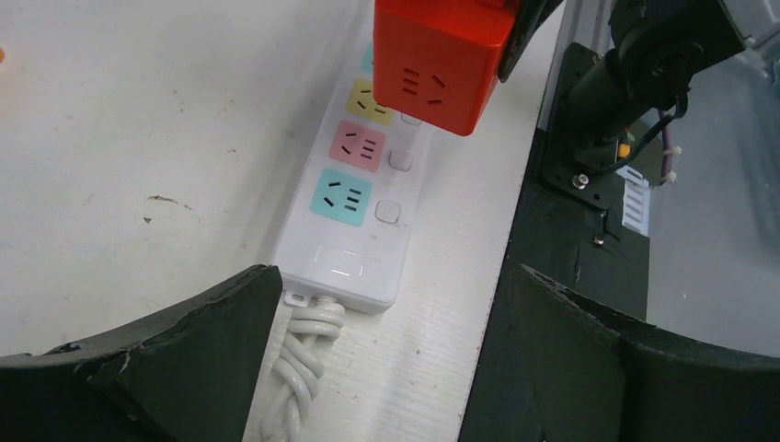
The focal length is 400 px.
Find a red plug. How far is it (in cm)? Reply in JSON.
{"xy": [440, 37], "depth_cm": 17.2}
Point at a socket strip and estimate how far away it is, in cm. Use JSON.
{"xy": [339, 253], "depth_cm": 23.8}
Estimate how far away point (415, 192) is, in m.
0.270
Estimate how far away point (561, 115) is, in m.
0.376
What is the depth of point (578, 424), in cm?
9.2
